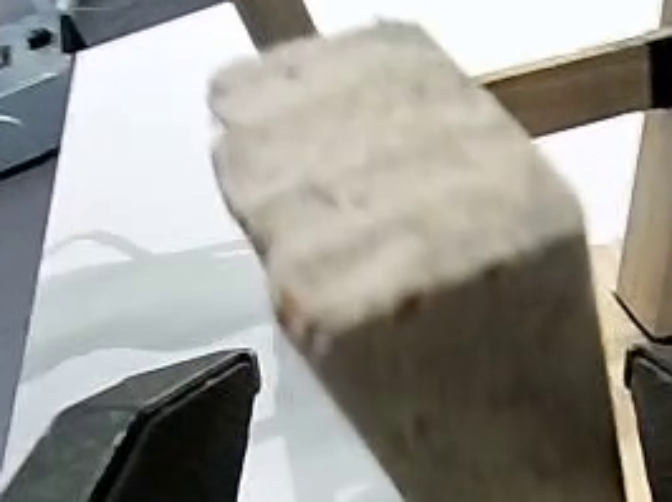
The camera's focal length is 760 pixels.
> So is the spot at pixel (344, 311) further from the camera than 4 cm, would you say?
Yep
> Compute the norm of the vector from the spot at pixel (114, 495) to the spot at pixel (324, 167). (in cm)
About 3.7 cm
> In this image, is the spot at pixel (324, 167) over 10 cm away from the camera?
Nope
